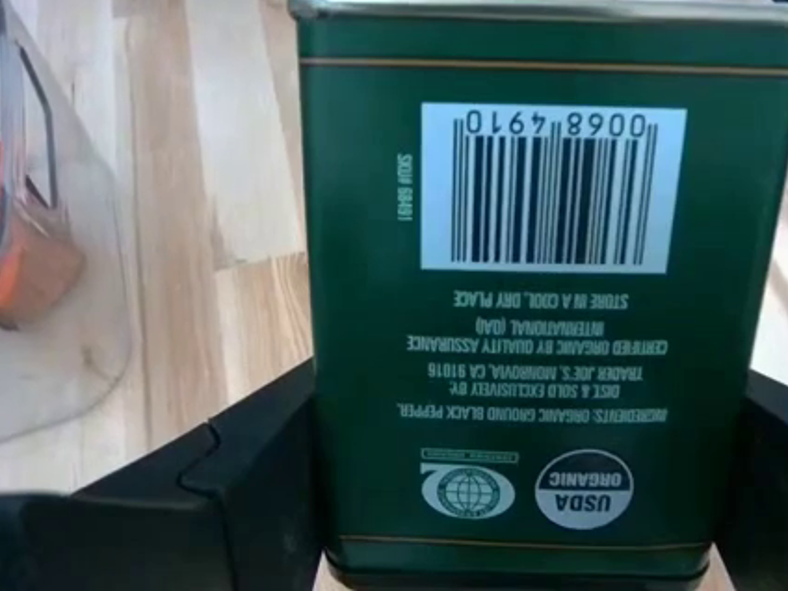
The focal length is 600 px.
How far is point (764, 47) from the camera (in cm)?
6.2
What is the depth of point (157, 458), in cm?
6.5
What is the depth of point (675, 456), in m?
0.078
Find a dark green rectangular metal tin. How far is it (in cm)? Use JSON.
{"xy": [545, 275], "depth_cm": 6.9}
